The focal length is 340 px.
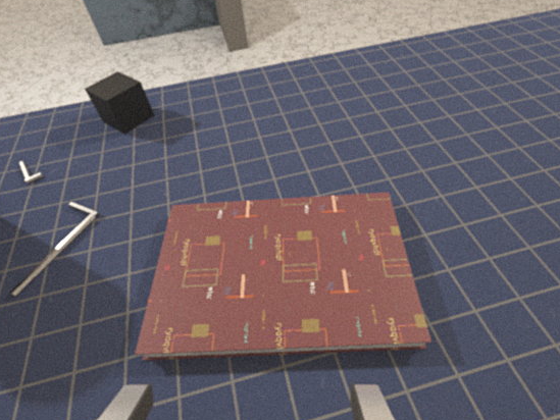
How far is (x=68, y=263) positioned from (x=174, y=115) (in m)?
0.196

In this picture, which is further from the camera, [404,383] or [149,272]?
[149,272]

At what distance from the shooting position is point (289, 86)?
0.411m

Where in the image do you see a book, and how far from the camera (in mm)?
[283, 280], 229 mm

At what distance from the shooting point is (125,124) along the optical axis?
36.9cm

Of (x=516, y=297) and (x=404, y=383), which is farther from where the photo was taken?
(x=516, y=297)

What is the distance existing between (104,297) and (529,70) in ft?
1.604

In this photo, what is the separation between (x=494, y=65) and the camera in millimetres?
405

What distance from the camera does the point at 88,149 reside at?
1.185 feet

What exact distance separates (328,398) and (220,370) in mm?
66

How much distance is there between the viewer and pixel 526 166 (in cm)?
29.6

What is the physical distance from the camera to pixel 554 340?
0.201 meters

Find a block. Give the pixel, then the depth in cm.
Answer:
(120, 102), 35.4 cm

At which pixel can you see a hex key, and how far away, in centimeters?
[57,249], 27.2 centimeters

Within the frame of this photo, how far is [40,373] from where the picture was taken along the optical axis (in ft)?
0.701

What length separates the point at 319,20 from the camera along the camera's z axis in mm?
2061

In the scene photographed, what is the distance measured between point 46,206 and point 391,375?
31.4cm

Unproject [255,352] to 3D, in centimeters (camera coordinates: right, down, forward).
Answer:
(-1.5, 8.8, 20.9)

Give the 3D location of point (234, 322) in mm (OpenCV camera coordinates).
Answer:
(-29, 71, 212)

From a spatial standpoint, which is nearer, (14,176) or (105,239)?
(105,239)
